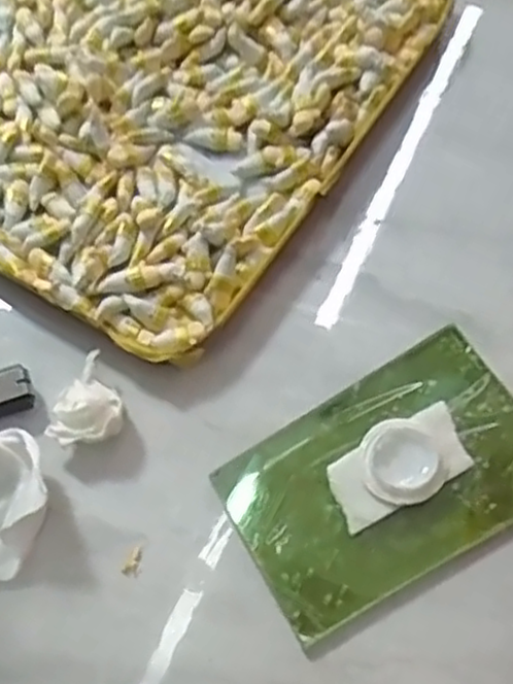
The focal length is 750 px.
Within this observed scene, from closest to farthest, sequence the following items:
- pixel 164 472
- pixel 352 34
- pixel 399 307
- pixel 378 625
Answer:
1. pixel 378 625
2. pixel 164 472
3. pixel 399 307
4. pixel 352 34

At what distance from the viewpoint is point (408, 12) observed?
32.7cm

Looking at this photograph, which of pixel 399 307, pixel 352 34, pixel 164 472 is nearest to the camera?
pixel 164 472

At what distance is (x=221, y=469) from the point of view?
247 mm

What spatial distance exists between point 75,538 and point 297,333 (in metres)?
0.106

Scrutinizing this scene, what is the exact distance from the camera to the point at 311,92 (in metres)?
0.304

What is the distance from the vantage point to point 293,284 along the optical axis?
0.283 meters

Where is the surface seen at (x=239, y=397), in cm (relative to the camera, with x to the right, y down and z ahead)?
(-0.6, 2.1, 26.3)

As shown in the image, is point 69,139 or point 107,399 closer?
point 107,399

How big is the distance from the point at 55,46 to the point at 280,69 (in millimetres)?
93

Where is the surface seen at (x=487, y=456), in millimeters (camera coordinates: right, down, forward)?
(76, 39, 245)

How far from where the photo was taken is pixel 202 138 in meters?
0.309

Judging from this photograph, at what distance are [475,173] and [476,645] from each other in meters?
0.175

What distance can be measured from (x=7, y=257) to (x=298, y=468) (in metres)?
0.130

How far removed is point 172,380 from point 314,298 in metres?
0.060

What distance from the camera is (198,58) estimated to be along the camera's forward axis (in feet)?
1.064

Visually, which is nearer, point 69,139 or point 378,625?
point 378,625

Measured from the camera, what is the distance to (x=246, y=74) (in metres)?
0.318

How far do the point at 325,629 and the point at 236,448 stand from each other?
0.222 ft

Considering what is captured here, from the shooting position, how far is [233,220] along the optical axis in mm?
284

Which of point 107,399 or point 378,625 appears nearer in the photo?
point 378,625

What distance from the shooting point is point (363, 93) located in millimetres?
307

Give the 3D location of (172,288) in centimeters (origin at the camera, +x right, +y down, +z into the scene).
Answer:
(-3.0, -1.6, 27.3)
